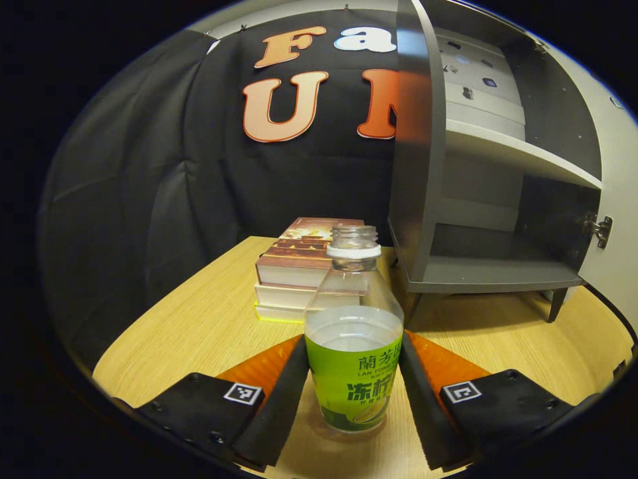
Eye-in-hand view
Q1. Does the camera see the grey cabinet at pixel (493, 273) from a shorter distance than the wooden table at pixel (207, 325)? Return a boolean.
A1. true

Q2. Does the camera see point (403, 233) from a shorter distance than point (286, 152)? Return a boolean.
A2. true

Q3. Does the camera see point (244, 324) from a shorter distance than point (269, 208)? Return a boolean.
A3. true

Q4. Does the camera see point (188, 254) from a shorter distance than point (314, 173)? Return a boolean.
A4. false

Q5. I need to know: is point (206, 170) over 42 cm from the camera? Return a boolean.
A5. true

Q6. Could you work out the distance between the wooden table at pixel (207, 325) and the grey cabinet at pixel (493, 273)? Give it in centimetres. A rough figure will do. Tell me briefly.
A6. Around 44 cm, point to point.

